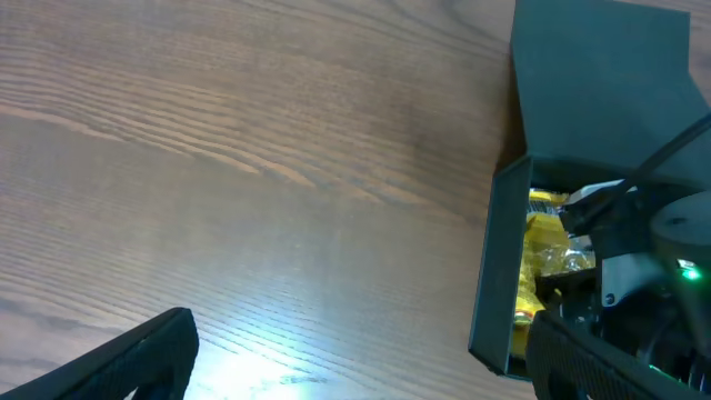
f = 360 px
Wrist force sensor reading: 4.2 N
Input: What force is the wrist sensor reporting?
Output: The wrist sensor is reporting a force of 4.2 N.
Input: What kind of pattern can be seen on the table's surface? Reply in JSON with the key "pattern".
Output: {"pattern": "wood grain"}
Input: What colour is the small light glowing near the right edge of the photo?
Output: Bright green
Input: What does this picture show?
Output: A robot gripper is over a wooden table, with an open dark box on the right that holds a shiny yellow packet.
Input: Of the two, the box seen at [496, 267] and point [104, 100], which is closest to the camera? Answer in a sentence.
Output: That would be the box seen at [496, 267].
